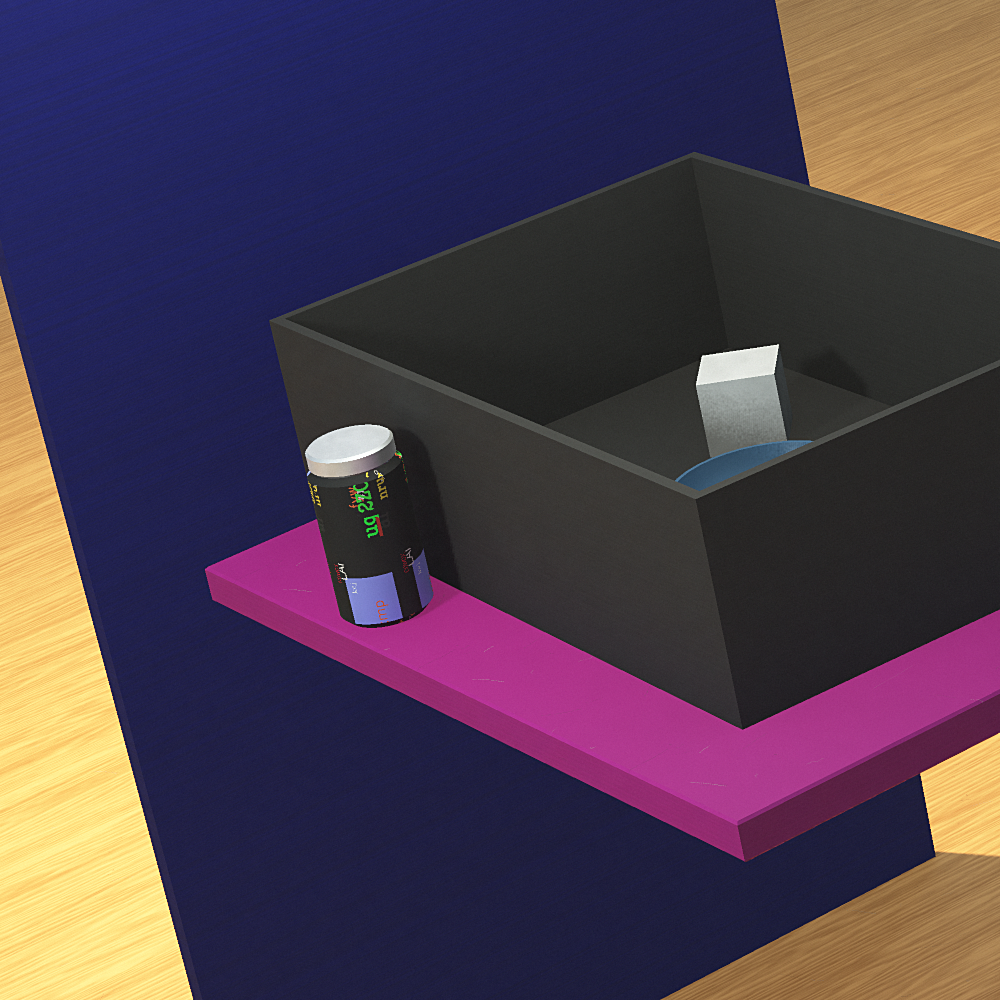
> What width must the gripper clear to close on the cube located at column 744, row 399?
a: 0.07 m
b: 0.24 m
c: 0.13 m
a
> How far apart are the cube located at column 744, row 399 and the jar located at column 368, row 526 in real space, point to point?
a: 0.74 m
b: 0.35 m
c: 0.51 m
b
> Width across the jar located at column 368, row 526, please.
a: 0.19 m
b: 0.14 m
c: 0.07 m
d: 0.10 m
c
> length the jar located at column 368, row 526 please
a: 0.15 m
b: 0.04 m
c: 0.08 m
a
